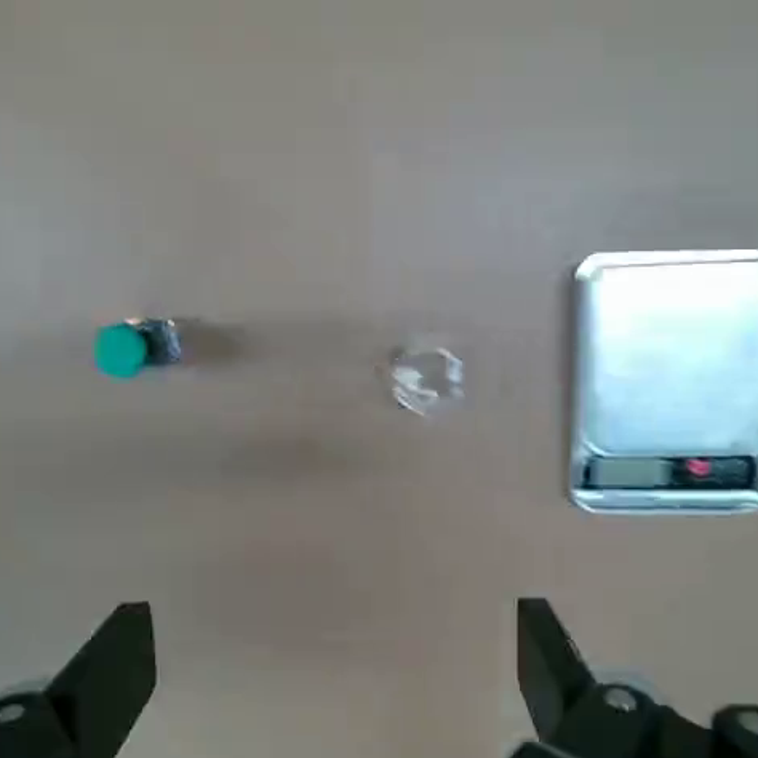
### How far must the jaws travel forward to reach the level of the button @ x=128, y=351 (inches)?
11.3 inches.

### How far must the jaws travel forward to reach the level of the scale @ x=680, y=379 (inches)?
12.2 inches.

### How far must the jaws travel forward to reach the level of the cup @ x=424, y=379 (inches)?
13.8 inches.

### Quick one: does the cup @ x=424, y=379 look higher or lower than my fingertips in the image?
The cup @ x=424, y=379 is higher in the image.

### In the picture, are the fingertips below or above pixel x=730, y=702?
In the picture, the fingertips are above pixel x=730, y=702.

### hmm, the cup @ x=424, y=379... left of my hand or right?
Easy: right.

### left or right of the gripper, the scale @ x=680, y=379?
From what I can see, right.

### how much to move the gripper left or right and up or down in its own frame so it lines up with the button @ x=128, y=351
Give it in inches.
The gripper should go 6.5 inches to the left and 1.8 inches up.

